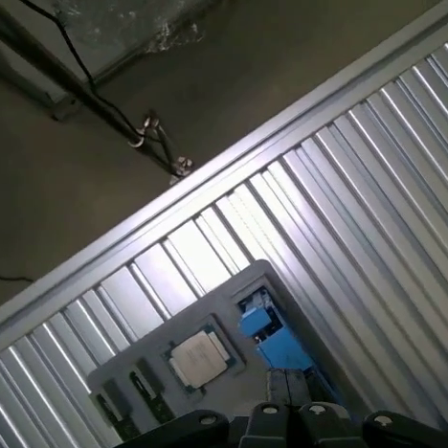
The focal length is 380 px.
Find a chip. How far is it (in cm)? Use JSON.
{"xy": [200, 362], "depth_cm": 33.6}
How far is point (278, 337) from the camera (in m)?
0.200
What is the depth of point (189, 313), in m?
0.352
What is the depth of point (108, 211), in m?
1.231
